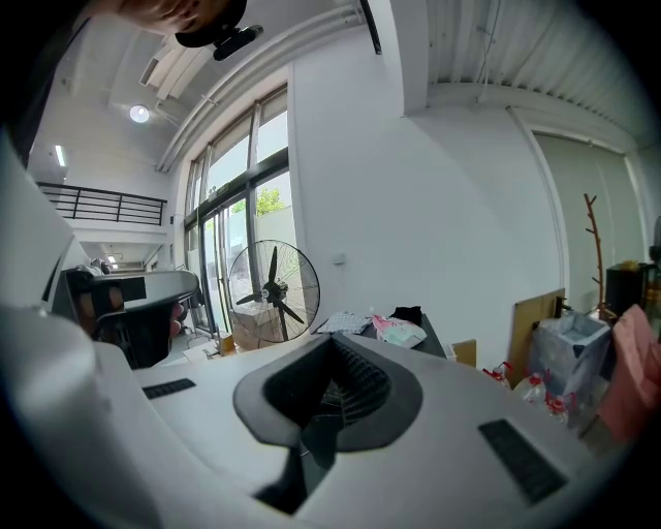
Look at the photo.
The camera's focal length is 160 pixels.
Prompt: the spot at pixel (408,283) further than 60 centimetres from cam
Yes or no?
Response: Yes

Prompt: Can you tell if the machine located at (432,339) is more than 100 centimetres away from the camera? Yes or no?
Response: No

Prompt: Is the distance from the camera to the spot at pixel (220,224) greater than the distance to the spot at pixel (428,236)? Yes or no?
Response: Yes

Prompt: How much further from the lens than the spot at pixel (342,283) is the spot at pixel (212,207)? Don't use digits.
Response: One hundred thirty-eight centimetres

